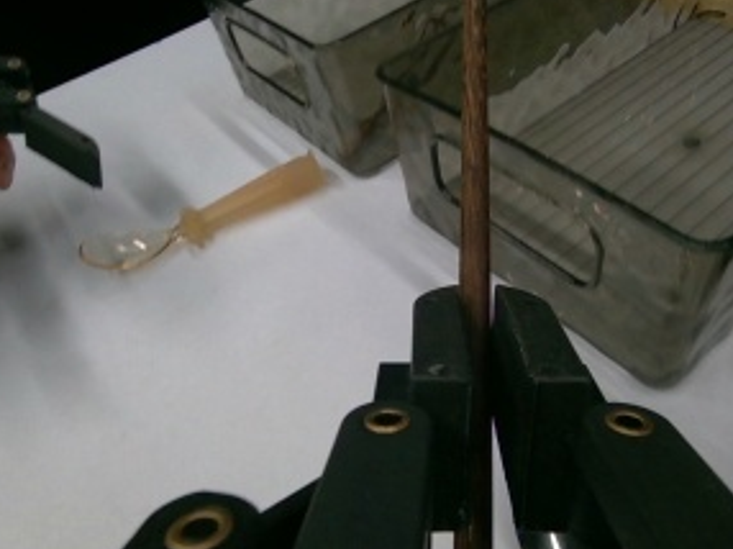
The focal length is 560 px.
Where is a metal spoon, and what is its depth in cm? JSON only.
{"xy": [116, 252], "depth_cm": 29.8}
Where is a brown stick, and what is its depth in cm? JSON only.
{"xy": [475, 534], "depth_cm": 8.0}
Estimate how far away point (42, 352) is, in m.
0.263
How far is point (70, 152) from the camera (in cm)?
26.0
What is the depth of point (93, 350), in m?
0.260
